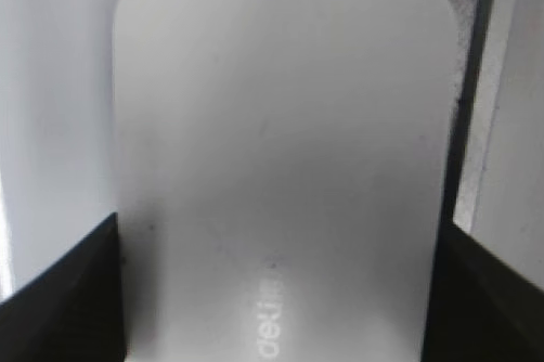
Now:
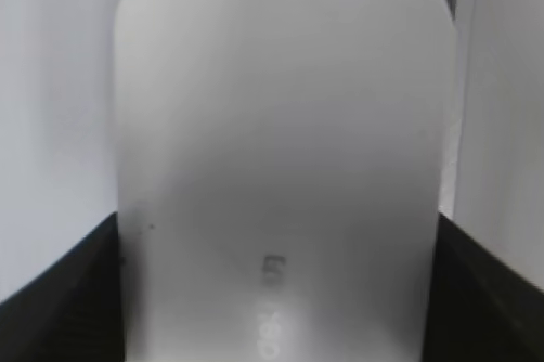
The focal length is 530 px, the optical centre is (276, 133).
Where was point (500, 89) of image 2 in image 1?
out of view
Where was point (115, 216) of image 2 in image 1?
on the gripper
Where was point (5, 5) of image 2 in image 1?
out of view
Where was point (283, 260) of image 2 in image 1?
moved
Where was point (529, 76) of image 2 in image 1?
out of view
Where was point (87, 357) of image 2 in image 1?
on the gripper
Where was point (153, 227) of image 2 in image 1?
moved
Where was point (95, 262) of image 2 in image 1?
on the gripper
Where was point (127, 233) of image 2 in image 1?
on the gripper
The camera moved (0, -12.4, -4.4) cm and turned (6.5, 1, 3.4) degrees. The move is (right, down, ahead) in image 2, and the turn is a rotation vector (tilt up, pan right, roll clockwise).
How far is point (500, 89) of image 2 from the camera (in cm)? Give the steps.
In image 1: out of view, so can't triangulate
Estimated depth ~ 15.1 cm
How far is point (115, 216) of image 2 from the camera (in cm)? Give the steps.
In image 1: it moves with the camera, so can't triangulate
Estimated depth ~ 11.2 cm
